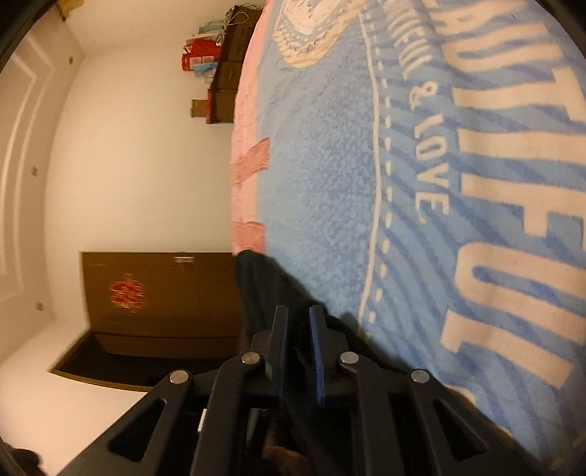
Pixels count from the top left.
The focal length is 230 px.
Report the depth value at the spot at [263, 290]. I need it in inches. about 7.9 inches
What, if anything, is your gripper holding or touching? It appears to be touching a piece of dark cloth lying on the blue fabric.
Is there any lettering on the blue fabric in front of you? Yes, pale letters.
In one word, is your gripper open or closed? Closed
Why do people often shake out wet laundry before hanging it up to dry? Shaking it out helps loosen wrinkles and lets the fabric dry more evenly.
